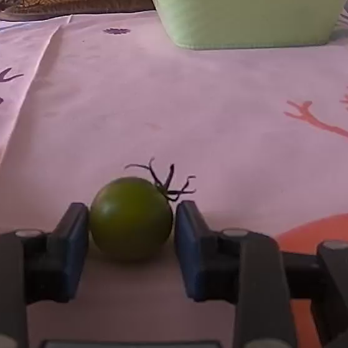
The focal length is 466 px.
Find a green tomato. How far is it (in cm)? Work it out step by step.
Location: (131, 218)
Edge pixels: (131, 176), (131, 262)
Span in the image = 262 - 176 = 86 px
Actual span ~ 2.6 cm
Distance = focal length * actual span / span in the image = 466 * 2.6 / 86 = 14.1 cm
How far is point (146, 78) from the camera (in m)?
0.30
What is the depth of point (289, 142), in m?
0.22
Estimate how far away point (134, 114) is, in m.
0.25
